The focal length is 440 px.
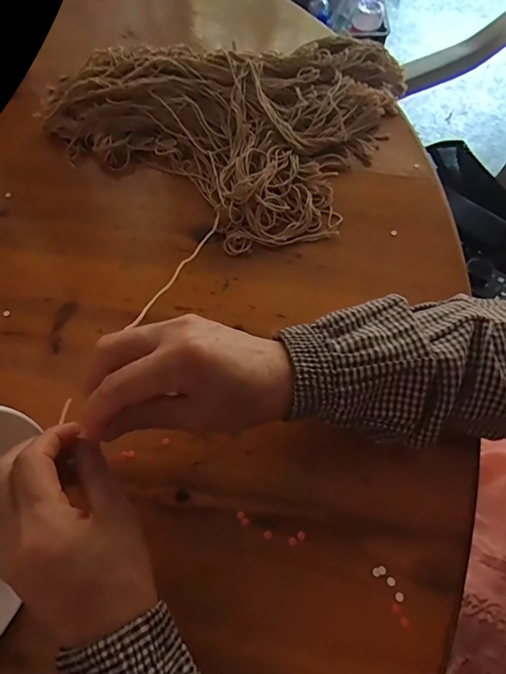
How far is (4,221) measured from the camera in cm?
42.8

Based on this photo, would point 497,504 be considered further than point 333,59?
No

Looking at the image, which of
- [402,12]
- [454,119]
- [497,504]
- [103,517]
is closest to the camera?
[103,517]

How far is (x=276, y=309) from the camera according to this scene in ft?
1.231

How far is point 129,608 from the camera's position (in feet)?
0.721

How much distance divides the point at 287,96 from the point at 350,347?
317mm

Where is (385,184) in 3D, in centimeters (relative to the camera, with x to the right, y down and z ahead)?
(12.6, -14.5, 42.2)

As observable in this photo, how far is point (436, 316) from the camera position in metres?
0.298

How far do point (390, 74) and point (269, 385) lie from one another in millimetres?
416

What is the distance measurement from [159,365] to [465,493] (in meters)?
0.225

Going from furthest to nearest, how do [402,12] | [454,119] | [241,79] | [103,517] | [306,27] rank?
[402,12] > [454,119] > [306,27] > [241,79] > [103,517]

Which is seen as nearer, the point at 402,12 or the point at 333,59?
the point at 333,59

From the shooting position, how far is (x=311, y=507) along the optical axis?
30.5 cm

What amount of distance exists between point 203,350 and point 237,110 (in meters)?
0.305

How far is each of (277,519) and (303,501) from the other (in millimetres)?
22

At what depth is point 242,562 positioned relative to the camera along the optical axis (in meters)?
0.290

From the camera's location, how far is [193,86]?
44.8 centimetres

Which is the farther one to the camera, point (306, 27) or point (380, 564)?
point (306, 27)

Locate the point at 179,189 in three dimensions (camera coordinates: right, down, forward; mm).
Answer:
(-72, -144, 434)

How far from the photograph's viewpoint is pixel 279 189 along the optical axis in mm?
412

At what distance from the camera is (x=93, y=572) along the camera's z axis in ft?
0.700

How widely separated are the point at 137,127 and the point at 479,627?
20.57 inches

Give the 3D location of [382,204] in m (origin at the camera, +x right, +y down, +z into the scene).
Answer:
(0.120, -0.123, 0.411)
